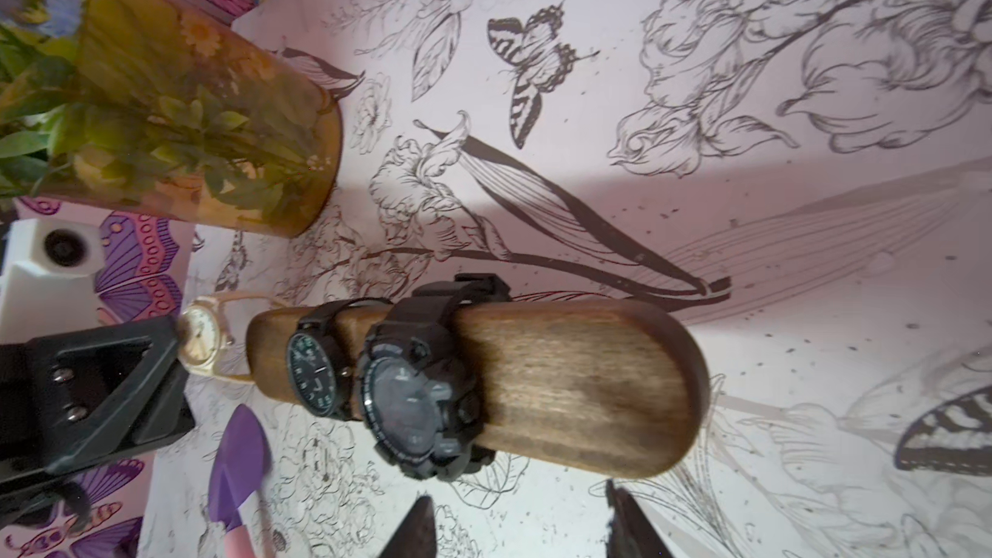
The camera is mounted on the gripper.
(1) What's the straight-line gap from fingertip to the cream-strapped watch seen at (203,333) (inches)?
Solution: It measures 8.3 in.
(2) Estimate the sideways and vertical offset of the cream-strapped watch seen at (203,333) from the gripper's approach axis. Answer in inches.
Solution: It's 6.7 in to the left and 1.2 in down.
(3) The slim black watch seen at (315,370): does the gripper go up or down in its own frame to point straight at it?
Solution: To aim directly at the slim black watch seen at (315,370), the end effector must shift, in its own frame, down.
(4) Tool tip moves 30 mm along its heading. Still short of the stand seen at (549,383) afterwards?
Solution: Yes
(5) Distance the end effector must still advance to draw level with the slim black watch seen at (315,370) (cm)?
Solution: 8.6 cm.
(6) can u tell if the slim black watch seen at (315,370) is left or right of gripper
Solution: I'm going with left.
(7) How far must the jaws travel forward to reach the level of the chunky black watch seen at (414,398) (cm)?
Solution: Estimated 4.7 cm.
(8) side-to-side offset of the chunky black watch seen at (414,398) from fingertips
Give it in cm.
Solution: I'd say 3.7 cm to the left.
